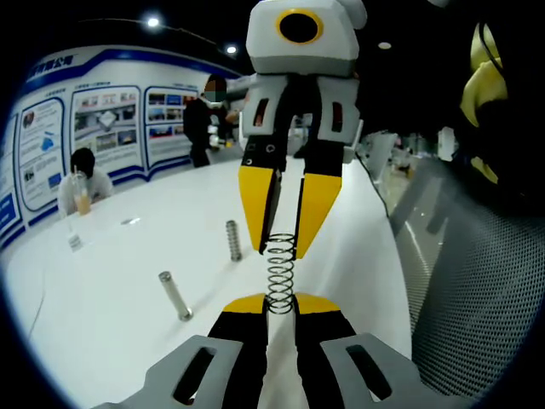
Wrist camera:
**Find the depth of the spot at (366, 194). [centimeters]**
51.2 centimeters from the camera.

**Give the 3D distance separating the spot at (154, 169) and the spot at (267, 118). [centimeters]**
I'd say 237.5 centimeters.

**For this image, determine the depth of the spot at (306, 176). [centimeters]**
Roughly 9.2 centimeters from the viewpoint.

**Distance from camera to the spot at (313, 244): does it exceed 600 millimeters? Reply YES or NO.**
NO

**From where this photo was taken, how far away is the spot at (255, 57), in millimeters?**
It's 92 millimeters away.

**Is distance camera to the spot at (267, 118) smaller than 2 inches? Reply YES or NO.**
NO

